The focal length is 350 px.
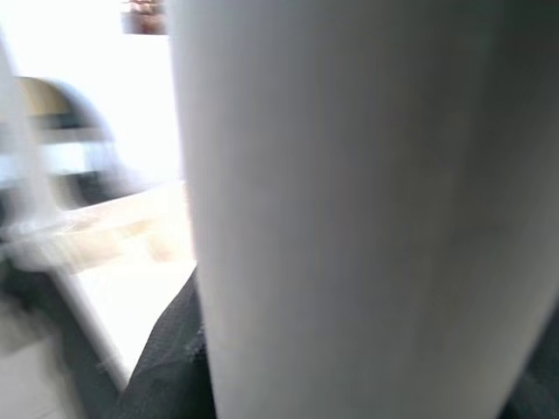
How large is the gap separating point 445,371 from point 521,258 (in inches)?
0.93

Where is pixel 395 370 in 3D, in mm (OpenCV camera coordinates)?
(21, 29, 61)

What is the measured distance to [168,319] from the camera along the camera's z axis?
6.6 cm

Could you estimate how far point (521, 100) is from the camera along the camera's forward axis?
0.150 ft

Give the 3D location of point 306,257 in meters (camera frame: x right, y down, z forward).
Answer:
(0.004, 0.008, 0.053)

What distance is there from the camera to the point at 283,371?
0.207 ft

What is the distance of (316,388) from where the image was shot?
0.211 feet

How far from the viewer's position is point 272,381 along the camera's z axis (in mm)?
65

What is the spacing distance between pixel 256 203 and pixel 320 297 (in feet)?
0.06

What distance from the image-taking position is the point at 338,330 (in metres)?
0.06

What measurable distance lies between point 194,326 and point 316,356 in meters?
0.02

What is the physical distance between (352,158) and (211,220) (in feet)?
0.08

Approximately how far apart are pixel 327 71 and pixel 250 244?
0.03 metres

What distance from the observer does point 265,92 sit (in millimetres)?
47

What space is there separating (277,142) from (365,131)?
12 millimetres

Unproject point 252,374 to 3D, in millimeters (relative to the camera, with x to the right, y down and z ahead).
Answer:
(-5, 32, 65)

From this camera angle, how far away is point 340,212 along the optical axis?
1.98 inches

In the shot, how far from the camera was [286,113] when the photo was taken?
48mm
